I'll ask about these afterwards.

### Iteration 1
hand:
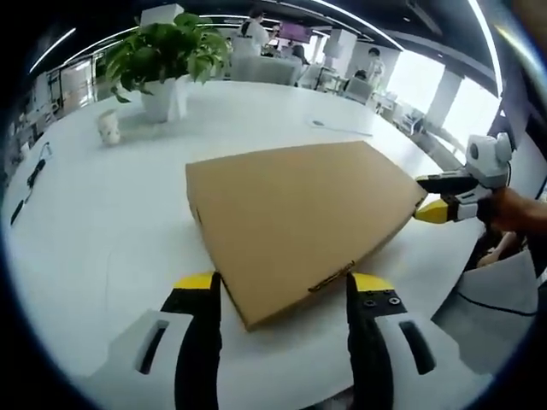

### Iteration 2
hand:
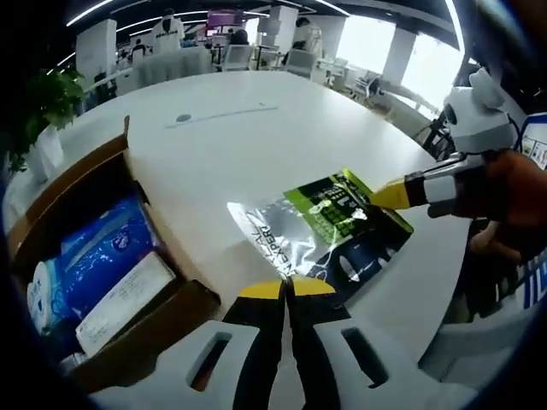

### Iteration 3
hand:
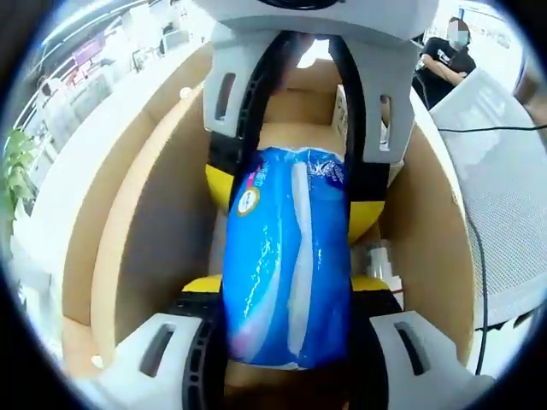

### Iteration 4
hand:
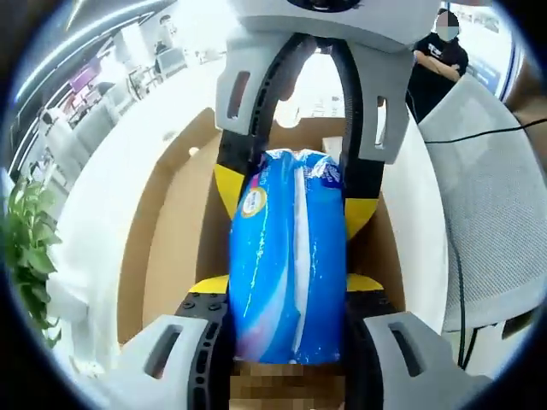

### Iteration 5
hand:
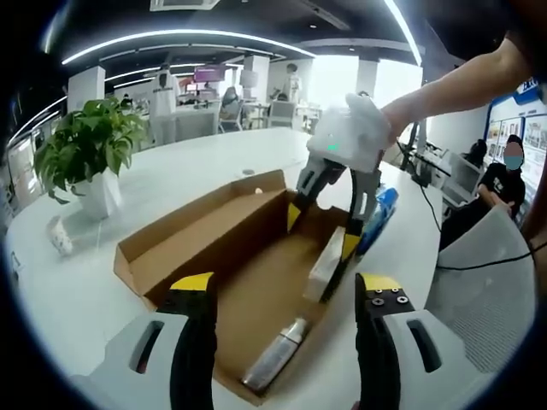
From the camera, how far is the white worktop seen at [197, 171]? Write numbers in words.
five hundred sixty-seven millimetres
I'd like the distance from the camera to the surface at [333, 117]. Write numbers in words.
one hundred fifty-two millimetres
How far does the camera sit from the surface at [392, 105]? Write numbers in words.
one hundred eighty-eight millimetres
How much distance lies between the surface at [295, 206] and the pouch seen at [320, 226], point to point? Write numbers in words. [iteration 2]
thirty millimetres
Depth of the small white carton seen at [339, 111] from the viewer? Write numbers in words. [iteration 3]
one hundred seventy-six millimetres
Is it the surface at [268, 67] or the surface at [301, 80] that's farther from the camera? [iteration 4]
the surface at [301, 80]
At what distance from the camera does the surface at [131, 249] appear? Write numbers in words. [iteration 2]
ninety-six millimetres
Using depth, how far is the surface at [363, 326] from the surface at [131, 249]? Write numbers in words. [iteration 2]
one hundred fifty-one millimetres
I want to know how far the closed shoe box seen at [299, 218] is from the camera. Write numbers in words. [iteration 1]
one hundred thirty-six millimetres
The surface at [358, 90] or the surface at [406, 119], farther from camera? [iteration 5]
the surface at [358, 90]
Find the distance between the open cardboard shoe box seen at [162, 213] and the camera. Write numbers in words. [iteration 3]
seventy-seven millimetres
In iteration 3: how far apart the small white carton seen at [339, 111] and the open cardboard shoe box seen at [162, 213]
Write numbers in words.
one hundred ninety millimetres
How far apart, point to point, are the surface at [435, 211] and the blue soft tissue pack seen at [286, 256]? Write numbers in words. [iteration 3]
ninety-one millimetres
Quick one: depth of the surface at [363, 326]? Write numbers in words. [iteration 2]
fifty-four millimetres
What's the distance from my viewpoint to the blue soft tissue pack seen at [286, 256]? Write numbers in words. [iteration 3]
seventy-seven millimetres
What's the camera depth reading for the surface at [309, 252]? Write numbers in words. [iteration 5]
three hundred nineteen millimetres
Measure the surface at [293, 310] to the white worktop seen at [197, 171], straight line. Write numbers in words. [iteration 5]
five hundred twenty-five millimetres
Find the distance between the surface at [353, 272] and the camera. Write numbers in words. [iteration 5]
two hundred eighty-two millimetres
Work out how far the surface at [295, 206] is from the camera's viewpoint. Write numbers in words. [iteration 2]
one hundred sixty-six millimetres
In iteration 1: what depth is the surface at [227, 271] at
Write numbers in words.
ninety-six millimetres
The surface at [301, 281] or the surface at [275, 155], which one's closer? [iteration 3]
the surface at [301, 281]
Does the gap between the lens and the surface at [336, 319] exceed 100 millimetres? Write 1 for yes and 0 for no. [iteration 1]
1
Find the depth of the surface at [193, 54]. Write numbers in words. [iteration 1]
two hundred fifty-eight millimetres
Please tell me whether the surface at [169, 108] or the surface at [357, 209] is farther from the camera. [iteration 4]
the surface at [169, 108]
